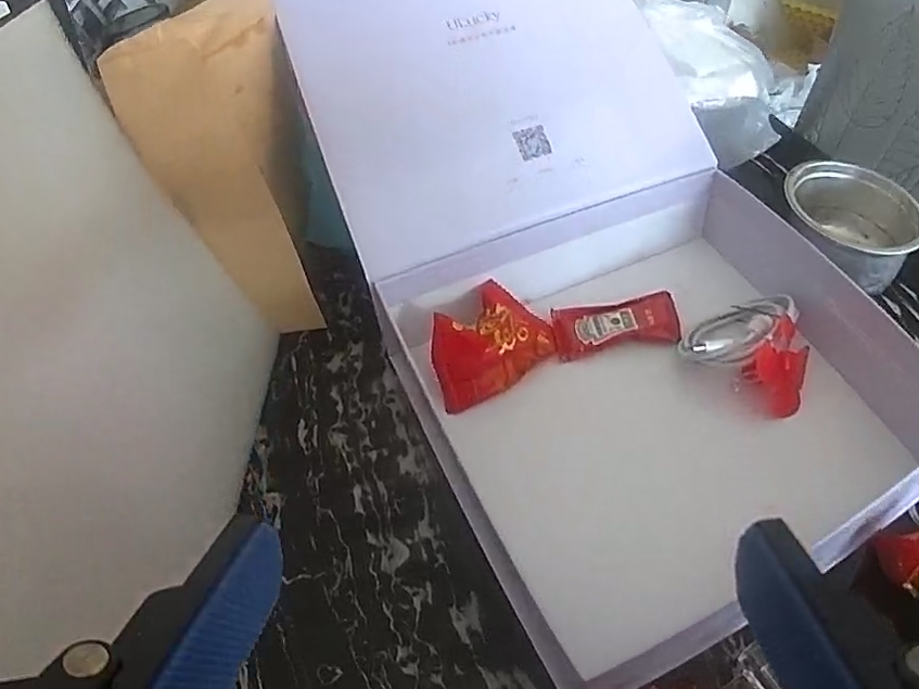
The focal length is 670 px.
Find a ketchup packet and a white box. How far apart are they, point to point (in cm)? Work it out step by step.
Ketchup packet: at (651, 319), depth ≈ 37.1 cm
White box: at (452, 11), depth ≈ 37.2 cm
Offset across the image ≈ 22.0 cm
Depth offset = 37.2 - 37.1 = 0.1 cm
Total distance = √(offset across the image² + depth offset²) = √(22.0² + 0.1²) = 22.0 cm
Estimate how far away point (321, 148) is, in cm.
34.2
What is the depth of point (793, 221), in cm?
37.0
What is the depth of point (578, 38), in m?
0.39
